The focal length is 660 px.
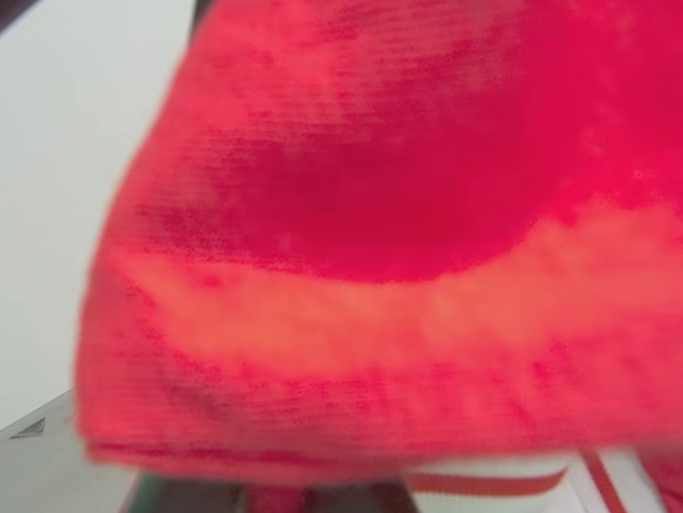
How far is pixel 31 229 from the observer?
710 millimetres

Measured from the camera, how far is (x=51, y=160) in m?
0.70

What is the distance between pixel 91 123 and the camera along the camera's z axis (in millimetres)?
726

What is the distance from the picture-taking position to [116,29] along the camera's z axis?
0.71m

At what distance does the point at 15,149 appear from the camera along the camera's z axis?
0.66 m

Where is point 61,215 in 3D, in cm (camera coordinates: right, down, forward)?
(-33.1, -4.9, 73.7)

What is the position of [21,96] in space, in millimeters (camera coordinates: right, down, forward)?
(-335, -169, 648)

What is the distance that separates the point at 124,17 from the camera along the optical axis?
0.72 metres

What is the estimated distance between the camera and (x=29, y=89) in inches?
25.72

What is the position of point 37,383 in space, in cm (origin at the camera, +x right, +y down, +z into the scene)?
(-38.8, 16.3, 79.0)

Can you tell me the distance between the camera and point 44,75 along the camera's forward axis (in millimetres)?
661

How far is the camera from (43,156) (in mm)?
692
